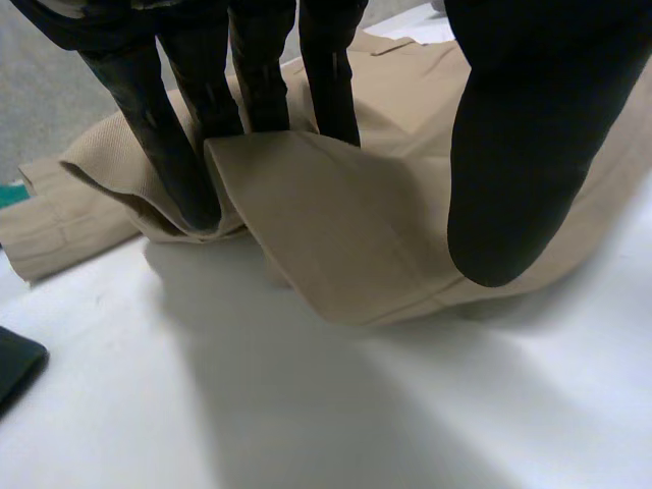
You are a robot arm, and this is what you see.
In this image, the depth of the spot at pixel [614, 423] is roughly 6.9 inches.
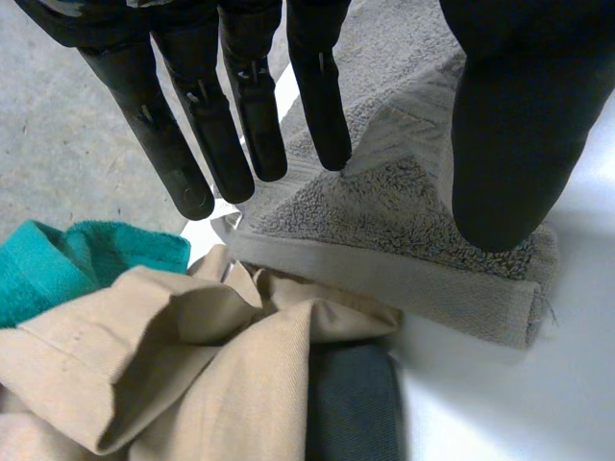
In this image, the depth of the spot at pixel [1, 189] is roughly 20.6 inches.
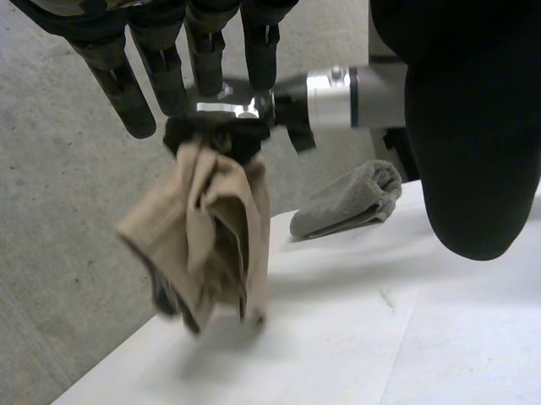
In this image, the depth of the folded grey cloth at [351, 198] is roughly 23.5 inches.
